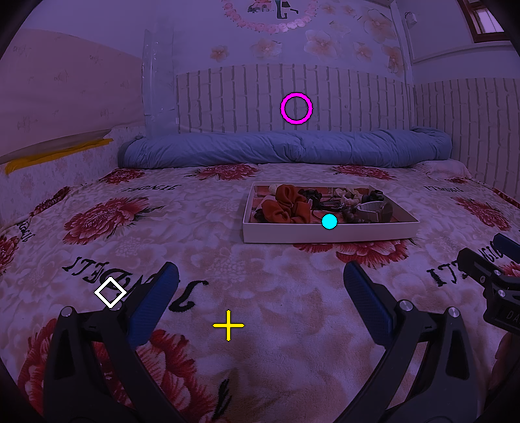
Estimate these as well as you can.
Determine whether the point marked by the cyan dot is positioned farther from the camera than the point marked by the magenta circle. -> No.
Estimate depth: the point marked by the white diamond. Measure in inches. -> 7.4
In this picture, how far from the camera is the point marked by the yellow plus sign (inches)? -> 6.8
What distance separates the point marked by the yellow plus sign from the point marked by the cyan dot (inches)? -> 10.8
